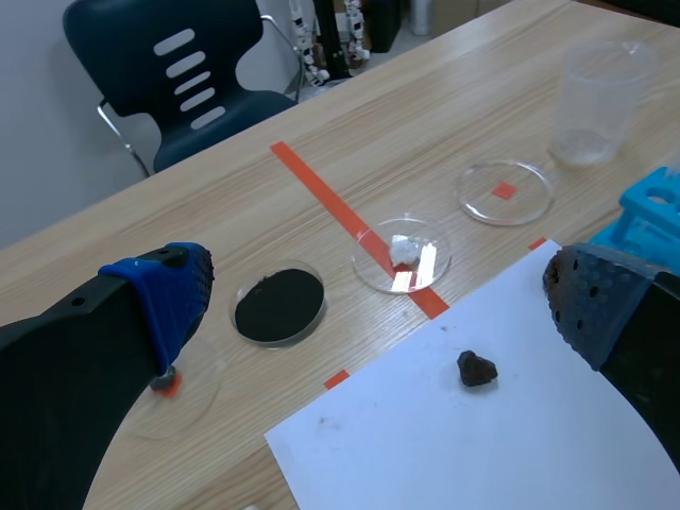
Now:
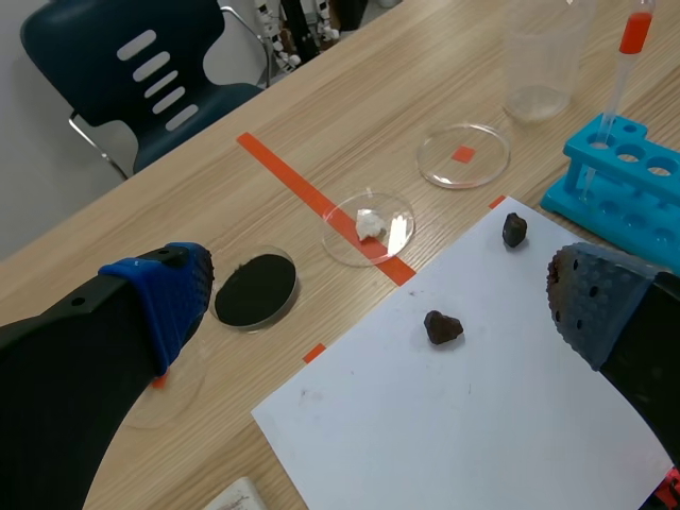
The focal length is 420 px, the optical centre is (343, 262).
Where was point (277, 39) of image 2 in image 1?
[309, 53]
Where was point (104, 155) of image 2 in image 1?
[128, 146]
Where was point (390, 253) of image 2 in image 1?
[423, 283]
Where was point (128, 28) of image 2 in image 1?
[168, 25]
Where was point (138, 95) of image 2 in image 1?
[169, 90]
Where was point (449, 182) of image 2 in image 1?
[488, 217]
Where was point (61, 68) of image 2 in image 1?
[97, 56]
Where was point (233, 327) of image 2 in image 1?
[252, 341]
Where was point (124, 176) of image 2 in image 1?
[145, 170]
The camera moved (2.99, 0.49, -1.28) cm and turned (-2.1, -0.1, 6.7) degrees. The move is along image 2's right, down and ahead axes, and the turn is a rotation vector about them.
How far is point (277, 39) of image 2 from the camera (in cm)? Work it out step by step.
Same point in image 1: (309, 53)
Lens distortion: small
Corrected for the turn = (309, 53) rotated by (2.1, 0.1, -6.7) degrees = (284, 39)
Disparity in x = 284 − 277 = 7 px, too small to triangulate
Estimated depth ≈ 196.2 cm
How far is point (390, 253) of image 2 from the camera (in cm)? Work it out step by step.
Same point in image 1: (423, 283)
Lens distortion: small
Corrected for the turn = (423, 283) rotated by (2.1, 0.1, -6.7) degrees = (425, 258)
Disparity in x = 425 − 390 = 35 px
Pixels from centre = 425 − 343 = 82 px
Depth = (focal length × move right − pixels from centre × move ahead) ÷ disparity = (420 × 2.99 − 82 × (-1.28)) ÷ 35 = (1255.8 − (-104.96)) ÷ 35 = 1360.76 ÷ 35 = 38.9 cm
